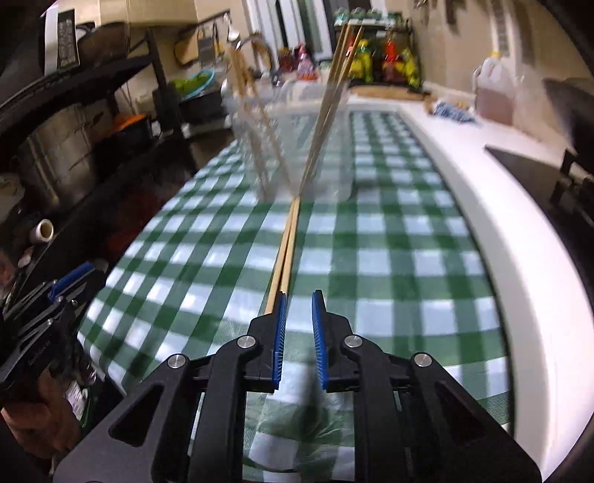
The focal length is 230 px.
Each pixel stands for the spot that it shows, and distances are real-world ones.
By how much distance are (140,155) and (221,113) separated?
0.338 meters

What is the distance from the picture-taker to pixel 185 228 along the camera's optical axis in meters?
0.314

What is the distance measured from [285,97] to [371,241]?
18.4 cm

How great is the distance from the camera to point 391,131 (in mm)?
495

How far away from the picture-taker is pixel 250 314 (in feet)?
0.641

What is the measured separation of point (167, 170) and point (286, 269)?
3.125 feet

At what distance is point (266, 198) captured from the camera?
324mm

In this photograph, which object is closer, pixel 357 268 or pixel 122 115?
pixel 357 268

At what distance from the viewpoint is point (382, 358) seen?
0.068 meters

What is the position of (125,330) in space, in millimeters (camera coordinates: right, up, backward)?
(-196, -100, -192)

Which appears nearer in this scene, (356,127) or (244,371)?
(244,371)

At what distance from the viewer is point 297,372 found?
5.95 inches

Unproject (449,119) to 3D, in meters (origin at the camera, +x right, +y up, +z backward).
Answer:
(0.380, 0.307, -0.410)

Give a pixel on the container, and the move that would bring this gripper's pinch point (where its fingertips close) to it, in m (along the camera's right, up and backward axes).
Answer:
(293,148), offset (-0.006, 0.153, -0.136)

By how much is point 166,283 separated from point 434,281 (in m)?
0.291

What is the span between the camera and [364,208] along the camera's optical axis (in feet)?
0.914

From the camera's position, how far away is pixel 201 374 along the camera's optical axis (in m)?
0.066

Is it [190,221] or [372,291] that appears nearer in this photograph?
[372,291]
